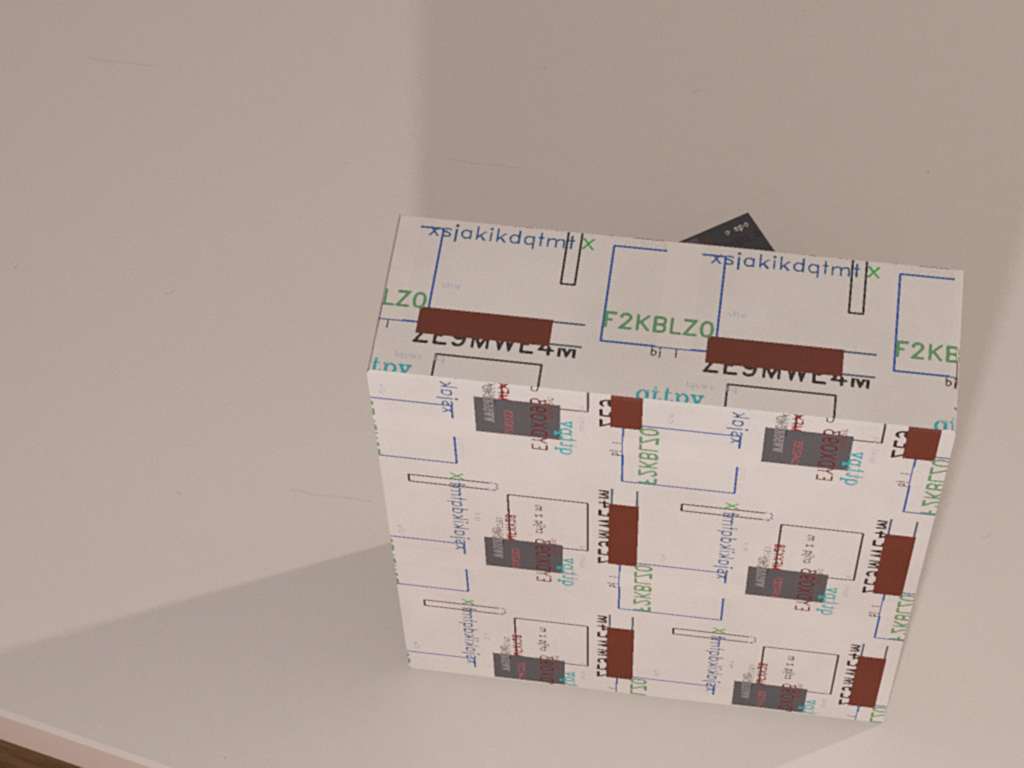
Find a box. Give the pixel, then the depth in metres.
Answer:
(661, 461), 0.749 metres

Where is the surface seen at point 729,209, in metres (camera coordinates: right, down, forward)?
(0.093, -0.074, 1.016)

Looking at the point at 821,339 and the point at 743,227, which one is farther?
the point at 743,227

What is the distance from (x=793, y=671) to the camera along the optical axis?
2.825 feet

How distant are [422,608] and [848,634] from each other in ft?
0.50

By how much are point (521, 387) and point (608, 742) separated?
21.2 centimetres

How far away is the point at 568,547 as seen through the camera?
0.81 m

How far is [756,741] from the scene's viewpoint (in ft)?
2.90

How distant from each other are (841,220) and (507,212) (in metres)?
0.14

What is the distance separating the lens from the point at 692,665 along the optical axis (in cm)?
86.9

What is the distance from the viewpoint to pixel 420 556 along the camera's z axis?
82.6 cm

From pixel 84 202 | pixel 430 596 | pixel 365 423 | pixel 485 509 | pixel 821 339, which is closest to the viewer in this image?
pixel 821 339

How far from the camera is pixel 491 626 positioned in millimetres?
865

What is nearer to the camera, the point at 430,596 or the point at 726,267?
the point at 726,267

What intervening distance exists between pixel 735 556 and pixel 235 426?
256mm

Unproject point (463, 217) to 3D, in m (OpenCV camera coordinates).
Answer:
(-0.021, -0.071, 1.018)

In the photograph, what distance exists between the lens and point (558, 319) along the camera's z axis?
0.74 meters

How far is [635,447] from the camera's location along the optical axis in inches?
29.29
